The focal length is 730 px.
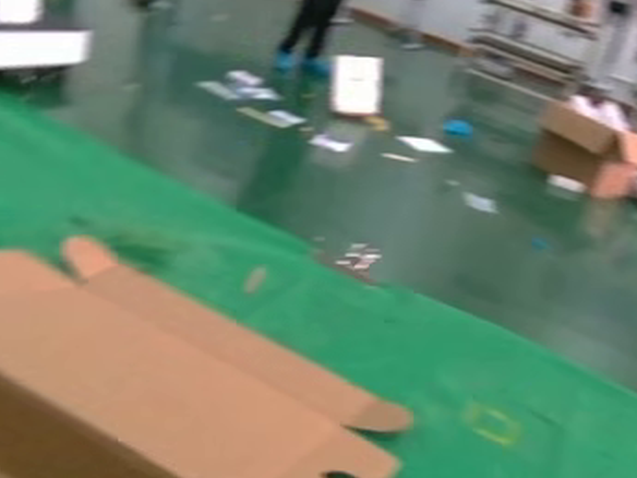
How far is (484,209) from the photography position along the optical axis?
11.155 feet

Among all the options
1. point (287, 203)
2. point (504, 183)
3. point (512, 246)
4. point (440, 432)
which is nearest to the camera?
point (440, 432)

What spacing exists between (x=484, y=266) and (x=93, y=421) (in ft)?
8.432

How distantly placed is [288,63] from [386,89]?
65.8cm

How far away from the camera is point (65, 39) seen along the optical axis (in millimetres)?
3039

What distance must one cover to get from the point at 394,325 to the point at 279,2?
578.0cm

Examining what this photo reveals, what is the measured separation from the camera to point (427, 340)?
2.070 feet

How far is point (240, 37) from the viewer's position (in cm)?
495.4

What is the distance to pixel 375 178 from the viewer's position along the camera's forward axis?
3354 millimetres

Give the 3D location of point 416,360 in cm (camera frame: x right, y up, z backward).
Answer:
(8.1, -10.1, -59.7)

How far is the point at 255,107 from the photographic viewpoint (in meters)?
3.797

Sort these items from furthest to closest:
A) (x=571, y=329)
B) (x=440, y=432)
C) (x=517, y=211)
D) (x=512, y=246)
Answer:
(x=517, y=211)
(x=512, y=246)
(x=571, y=329)
(x=440, y=432)

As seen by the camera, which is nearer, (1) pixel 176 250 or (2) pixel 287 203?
(1) pixel 176 250

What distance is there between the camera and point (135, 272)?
600 mm

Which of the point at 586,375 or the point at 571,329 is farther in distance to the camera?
the point at 571,329

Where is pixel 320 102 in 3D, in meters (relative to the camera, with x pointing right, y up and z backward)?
(0.014, 0.797, -4.242)

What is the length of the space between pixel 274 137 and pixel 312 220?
839 mm

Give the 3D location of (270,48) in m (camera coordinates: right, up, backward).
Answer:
(-0.319, 1.278, -4.895)

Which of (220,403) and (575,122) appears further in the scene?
(575,122)

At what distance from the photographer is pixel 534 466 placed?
1.675 ft

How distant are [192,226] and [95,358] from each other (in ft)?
0.939

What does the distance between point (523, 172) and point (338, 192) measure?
151.1cm

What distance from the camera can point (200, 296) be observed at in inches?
23.68
